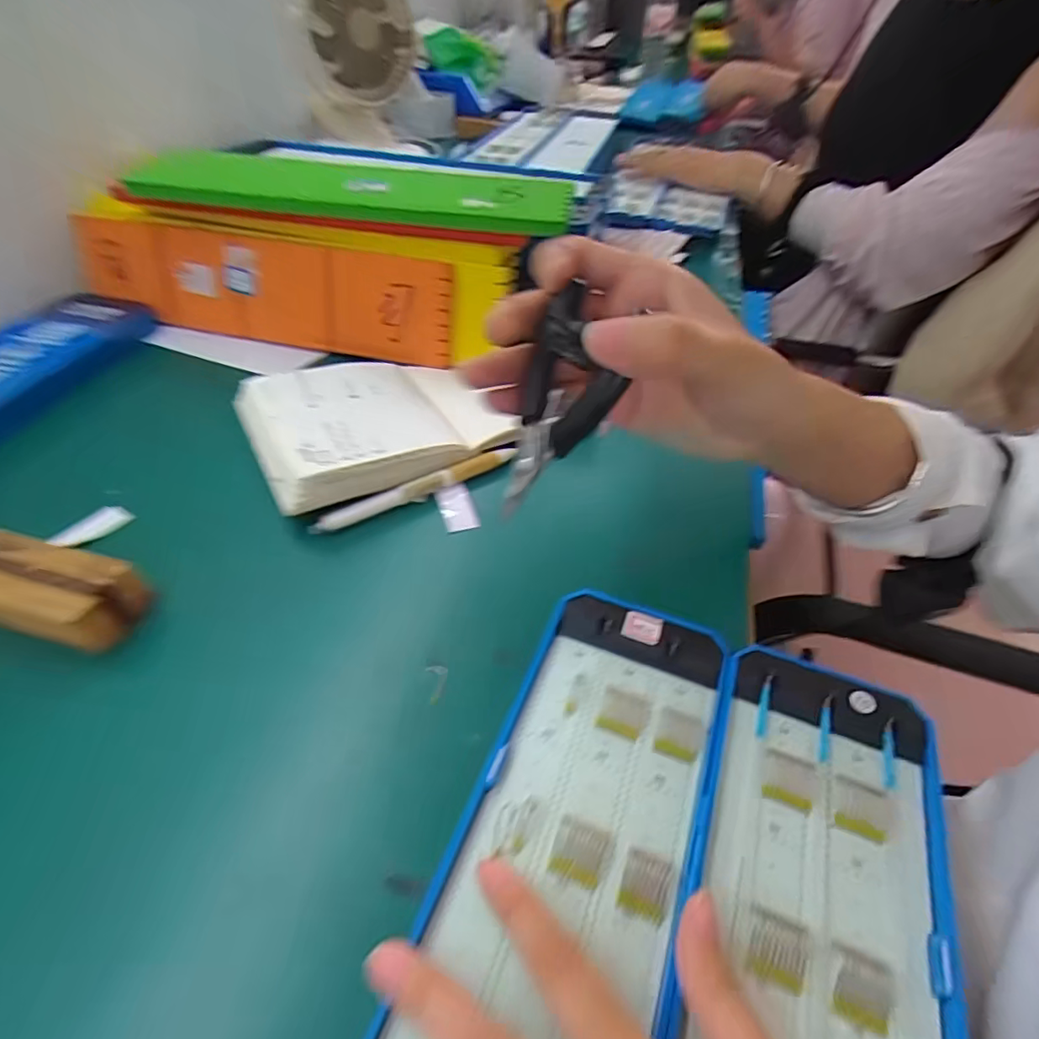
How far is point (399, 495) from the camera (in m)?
0.346
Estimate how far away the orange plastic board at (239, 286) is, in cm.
46.9
